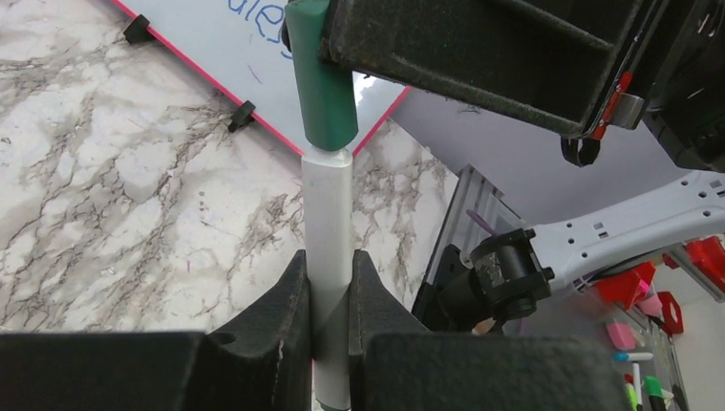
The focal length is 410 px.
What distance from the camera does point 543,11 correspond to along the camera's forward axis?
10.0 centimetres

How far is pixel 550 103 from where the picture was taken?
118 mm

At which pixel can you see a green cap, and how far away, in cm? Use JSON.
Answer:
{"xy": [322, 79], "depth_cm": 8.9}

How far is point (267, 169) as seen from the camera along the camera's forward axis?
1.632 feet

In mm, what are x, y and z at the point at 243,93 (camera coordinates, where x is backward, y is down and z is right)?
(-490, -133, -142)

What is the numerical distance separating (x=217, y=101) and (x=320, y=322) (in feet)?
1.50

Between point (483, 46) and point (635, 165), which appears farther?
point (635, 165)

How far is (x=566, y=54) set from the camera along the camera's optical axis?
114 mm

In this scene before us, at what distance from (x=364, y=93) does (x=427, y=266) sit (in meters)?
0.24

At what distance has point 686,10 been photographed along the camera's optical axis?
11.2 centimetres

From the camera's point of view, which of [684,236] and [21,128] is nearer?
[21,128]

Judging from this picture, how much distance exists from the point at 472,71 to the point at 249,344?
0.259ft

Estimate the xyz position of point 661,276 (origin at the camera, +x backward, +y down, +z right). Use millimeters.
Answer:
(-2886, 496, 2082)

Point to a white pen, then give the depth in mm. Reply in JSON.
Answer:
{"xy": [326, 222], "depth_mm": 105}

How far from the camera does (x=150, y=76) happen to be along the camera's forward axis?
471 mm

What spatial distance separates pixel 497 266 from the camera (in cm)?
44.8

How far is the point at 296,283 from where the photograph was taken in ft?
0.35

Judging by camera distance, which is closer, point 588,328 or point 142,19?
point 142,19

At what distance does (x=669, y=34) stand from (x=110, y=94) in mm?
476
